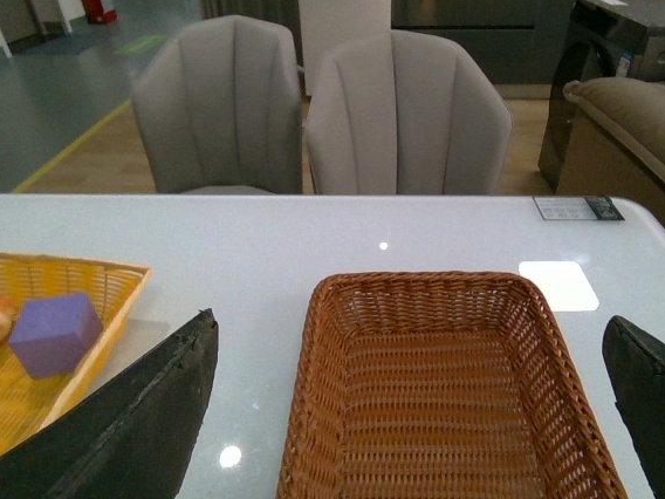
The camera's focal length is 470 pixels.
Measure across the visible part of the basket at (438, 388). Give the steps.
Actual size ≈ 25.0 cm
Edges: (295, 385), (580, 385)
Size in pixels = 580 − 295 = 285 px
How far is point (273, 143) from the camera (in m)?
1.24
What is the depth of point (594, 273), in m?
0.66
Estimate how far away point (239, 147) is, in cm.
131.3
